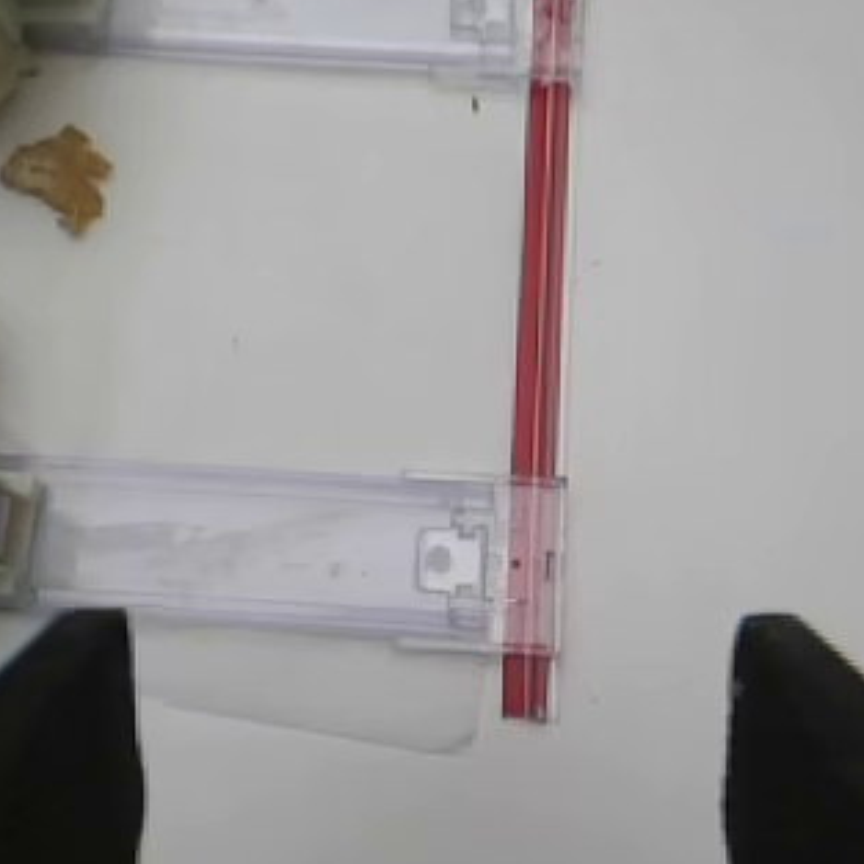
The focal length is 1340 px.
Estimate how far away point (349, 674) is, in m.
0.291
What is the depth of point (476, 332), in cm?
31.0
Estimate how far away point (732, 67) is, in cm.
32.7
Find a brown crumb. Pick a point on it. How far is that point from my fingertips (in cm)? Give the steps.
Where the fingertips would meet: pixel (433, 717), depth ≈ 11.9 cm
Brown crumb: pixel (62, 175), depth ≈ 31.8 cm
Forward = object depth - fingertip depth = 31.8 - 11.9 = 19.9 cm
Right of the fingertips ≈ -8.8 cm
Down from the fingertips ≈ -7.3 cm
Distance = √(forward² + right² + down²) = √(19.9² + (-8.8)² + (-7.3)²) = 23.0 cm
